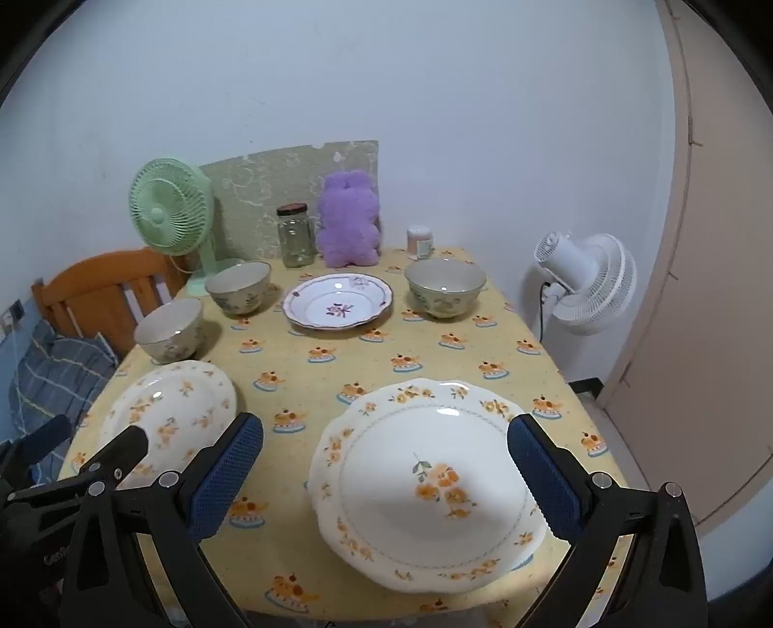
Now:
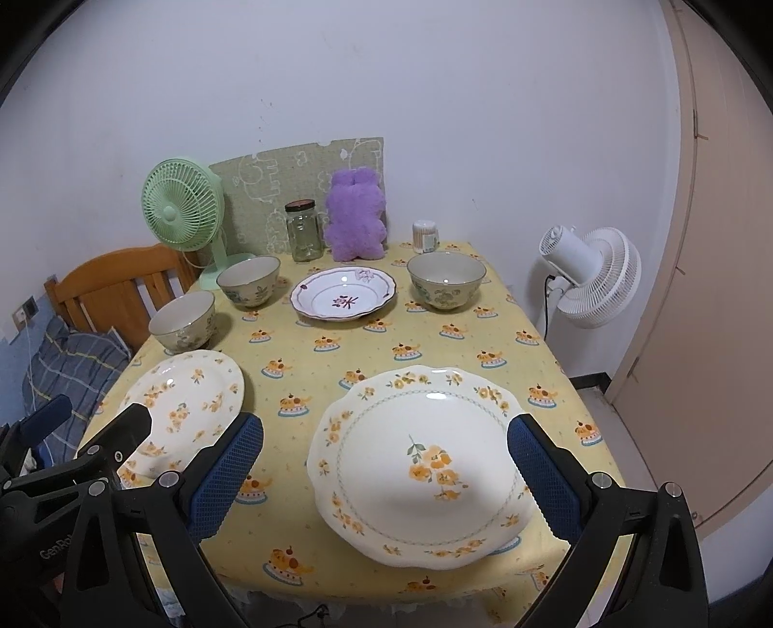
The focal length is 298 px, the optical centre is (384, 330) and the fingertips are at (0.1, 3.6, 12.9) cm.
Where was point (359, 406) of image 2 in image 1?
[361, 423]
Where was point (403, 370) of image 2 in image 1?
[405, 383]
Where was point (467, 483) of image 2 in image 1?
[477, 501]
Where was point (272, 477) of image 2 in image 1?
[269, 499]
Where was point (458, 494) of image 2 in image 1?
[467, 513]
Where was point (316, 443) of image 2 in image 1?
[316, 464]
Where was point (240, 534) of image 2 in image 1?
[238, 560]
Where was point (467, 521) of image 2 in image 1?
[479, 541]
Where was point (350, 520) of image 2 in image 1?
[357, 546]
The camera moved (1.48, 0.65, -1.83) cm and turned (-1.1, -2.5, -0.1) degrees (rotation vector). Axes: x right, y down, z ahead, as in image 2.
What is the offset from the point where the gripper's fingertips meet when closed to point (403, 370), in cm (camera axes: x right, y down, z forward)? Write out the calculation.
In image 1: (405, 383)
Lens distortion: small
Without the rotation = (405, 383) rotated by (1.1, 2.5, 0.1) degrees = (418, 377)
Disparity in x = 418 - 403 = 15 px
Pixels from centre = 418 - 384 = 34 px
Depth = (focal length * move right - pixels from centre * move ahead) / disparity = (298 * 1.48 - 34 * (-1.83)) / 15 = (441.04 - (-62.22)) / 15 = 503.26 / 15 = 33.6 cm
Right of the camera = (x - centre x) * depth / focal length = (403 - 384) * 33.6 / 298 = 2.1 cm
Down from the camera = (y - centre y) * depth / focal length = (370 - 330) * 33.6 / 298 = 4.5 cm
Offset = (right, down, depth) - fingertips = (2.1, 4.5, 33.6) - (0.1, 3.6, 12.9) = (2.0, 0.9, 20.7) cm
Between the fingers? no
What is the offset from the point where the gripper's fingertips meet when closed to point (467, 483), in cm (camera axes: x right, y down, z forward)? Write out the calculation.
In image 1: (477, 501)
Lens distortion: too large to triangulate
Estimated depth ~ 23.9 cm
Right of the camera ~ 7.7 cm
Down from the camera ~ 14.0 cm
Offset = (right, down, depth) - fingertips = (7.7, 14.0, 23.9) - (0.1, 3.6, 12.9) = (7.6, 10.4, 11.0) cm
Between the fingers? no
